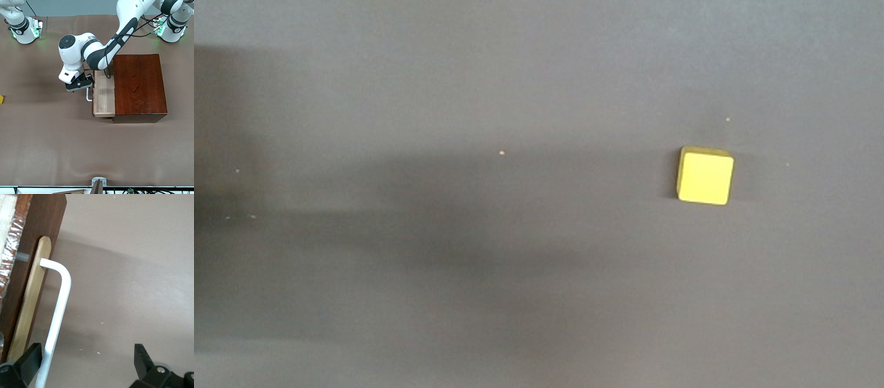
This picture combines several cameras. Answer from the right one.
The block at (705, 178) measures 5.5 cm across.
